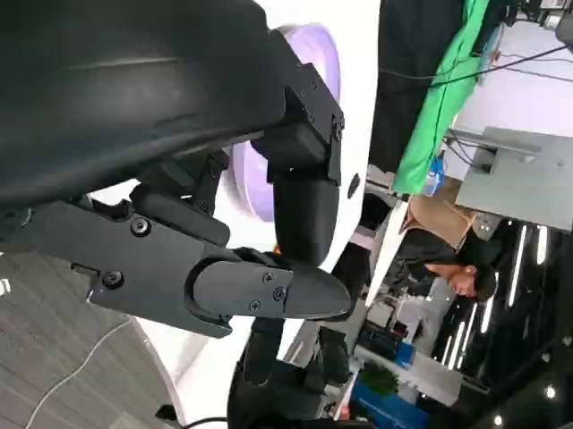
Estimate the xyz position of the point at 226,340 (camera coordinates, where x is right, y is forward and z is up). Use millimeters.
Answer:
(-83, 450, -160)

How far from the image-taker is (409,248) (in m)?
1.816

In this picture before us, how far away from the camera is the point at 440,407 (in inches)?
180.12

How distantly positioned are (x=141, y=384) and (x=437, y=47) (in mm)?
1688

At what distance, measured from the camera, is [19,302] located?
932mm

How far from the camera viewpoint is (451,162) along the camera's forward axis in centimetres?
192.0

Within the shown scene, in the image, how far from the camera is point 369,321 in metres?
5.271

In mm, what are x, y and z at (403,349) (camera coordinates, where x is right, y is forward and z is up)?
(1597, 5002, -1909)

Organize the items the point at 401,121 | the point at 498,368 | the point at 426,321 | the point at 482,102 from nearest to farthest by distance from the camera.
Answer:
1. the point at 401,121
2. the point at 482,102
3. the point at 498,368
4. the point at 426,321

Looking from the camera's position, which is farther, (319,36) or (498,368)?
(498,368)

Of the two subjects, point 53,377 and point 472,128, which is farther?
point 472,128

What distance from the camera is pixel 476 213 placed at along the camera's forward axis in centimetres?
127.0

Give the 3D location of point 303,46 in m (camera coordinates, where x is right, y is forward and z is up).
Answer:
(0.012, 0.340, 0.165)

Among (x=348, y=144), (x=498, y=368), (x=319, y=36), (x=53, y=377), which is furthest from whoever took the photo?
(x=498, y=368)

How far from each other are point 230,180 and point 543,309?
4687 millimetres

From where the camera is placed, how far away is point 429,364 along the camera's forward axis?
4.807m

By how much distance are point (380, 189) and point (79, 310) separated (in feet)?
3.347

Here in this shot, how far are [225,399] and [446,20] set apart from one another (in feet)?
2.564

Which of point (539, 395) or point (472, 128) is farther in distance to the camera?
point (539, 395)

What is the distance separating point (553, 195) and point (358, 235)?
672 millimetres

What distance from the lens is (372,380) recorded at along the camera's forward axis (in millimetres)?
4897

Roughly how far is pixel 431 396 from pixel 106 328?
469.7cm

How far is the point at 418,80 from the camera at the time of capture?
0.779 meters
